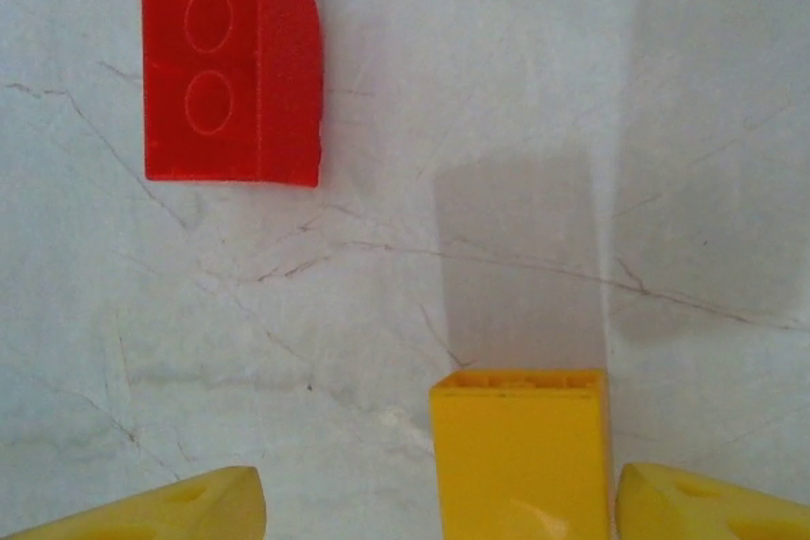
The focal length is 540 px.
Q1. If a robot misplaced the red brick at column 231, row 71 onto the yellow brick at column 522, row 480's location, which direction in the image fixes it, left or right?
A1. left

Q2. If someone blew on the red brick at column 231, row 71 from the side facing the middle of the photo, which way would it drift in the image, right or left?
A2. left

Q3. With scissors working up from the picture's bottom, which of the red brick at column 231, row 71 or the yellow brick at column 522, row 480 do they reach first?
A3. the yellow brick

